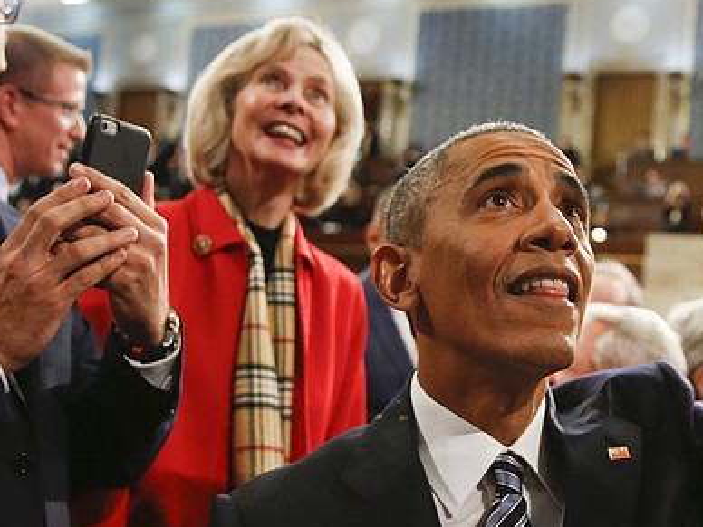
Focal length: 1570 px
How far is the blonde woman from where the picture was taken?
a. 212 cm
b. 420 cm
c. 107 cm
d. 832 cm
a
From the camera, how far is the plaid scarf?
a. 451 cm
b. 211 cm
b
